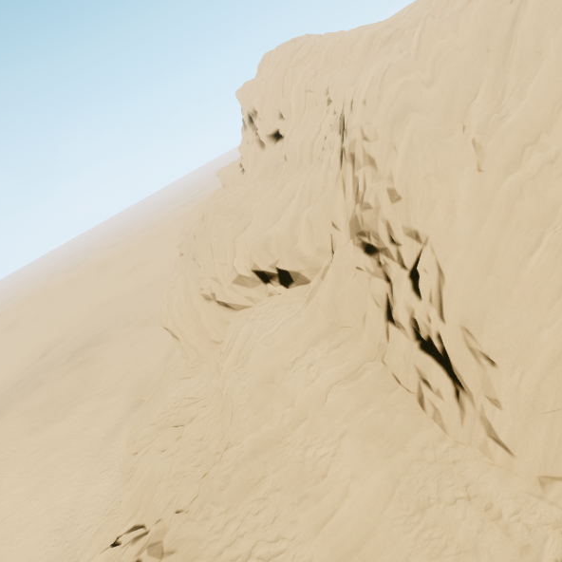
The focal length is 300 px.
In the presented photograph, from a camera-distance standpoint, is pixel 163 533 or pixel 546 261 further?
pixel 163 533

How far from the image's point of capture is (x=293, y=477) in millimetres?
11311

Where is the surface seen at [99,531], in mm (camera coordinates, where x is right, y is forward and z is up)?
(-10537, 16970, -14480)

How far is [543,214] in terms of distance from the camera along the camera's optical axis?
1132cm

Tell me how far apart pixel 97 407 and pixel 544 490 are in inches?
1756

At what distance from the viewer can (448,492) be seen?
10040 millimetres

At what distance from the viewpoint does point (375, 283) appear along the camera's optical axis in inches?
609

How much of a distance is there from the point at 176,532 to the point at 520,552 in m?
11.0

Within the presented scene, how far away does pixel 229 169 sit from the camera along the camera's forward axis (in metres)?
32.9

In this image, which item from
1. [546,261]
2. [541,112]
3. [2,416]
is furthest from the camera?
[2,416]

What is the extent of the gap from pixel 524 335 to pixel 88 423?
44.2 metres

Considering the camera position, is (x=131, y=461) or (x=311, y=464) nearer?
(x=311, y=464)

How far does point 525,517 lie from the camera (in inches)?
345

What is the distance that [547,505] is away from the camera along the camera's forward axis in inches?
346

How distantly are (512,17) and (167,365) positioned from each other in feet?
128

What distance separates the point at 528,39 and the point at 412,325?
1328cm

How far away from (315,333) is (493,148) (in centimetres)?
1105

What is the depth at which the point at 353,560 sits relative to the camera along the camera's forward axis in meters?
8.92

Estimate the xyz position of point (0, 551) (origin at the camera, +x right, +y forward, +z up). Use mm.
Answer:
(-24986, 25846, -24038)

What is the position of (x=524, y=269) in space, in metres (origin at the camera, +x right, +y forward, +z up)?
(8.27, 10.55, 0.39)

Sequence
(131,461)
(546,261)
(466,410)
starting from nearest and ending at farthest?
1. (546,261)
2. (466,410)
3. (131,461)

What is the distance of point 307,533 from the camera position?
380 inches

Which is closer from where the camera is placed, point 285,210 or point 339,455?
point 339,455
